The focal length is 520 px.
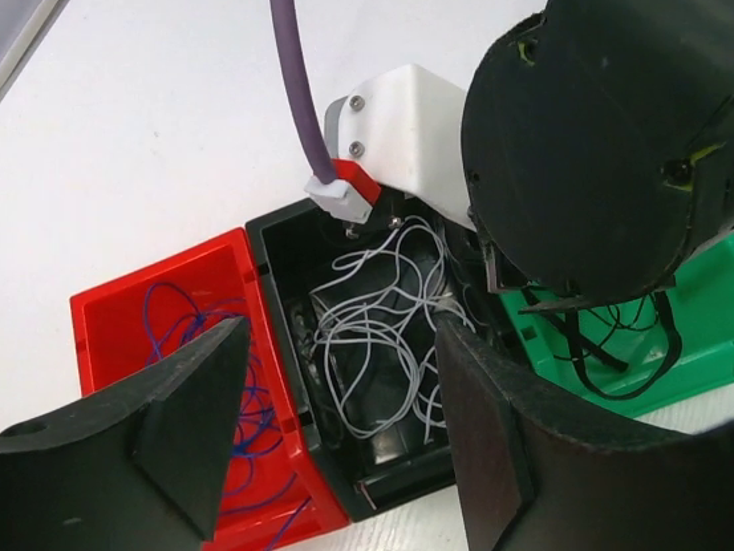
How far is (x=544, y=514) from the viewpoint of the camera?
2.46 inches

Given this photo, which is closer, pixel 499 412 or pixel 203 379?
pixel 499 412

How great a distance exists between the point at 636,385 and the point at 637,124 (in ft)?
0.71

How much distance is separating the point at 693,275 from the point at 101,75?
52.1 centimetres

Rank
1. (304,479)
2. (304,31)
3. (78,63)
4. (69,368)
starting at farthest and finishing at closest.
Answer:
1. (78,63)
2. (304,31)
3. (69,368)
4. (304,479)

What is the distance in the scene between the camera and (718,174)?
94 millimetres

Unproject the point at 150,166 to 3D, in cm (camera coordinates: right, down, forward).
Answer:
(-18.6, -9.4, 44.2)

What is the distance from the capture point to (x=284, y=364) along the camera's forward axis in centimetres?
28.0

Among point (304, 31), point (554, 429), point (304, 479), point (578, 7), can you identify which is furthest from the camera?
point (304, 31)

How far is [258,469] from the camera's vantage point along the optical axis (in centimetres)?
33.4

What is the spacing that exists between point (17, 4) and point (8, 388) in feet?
1.34

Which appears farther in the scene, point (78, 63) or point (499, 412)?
point (78, 63)

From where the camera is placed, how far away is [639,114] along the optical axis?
93mm

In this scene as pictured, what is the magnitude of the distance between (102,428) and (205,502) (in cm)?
4.3

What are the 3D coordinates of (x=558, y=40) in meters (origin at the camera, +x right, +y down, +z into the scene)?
(0.037, -0.046, 0.101)

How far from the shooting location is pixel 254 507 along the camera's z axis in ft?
1.07

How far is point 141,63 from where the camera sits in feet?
1.60

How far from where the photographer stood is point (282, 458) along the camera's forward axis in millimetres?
333

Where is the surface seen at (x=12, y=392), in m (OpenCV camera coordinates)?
(-0.275, 0.091, 0.396)

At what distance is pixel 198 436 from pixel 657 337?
0.975 ft

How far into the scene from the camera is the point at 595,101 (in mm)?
99
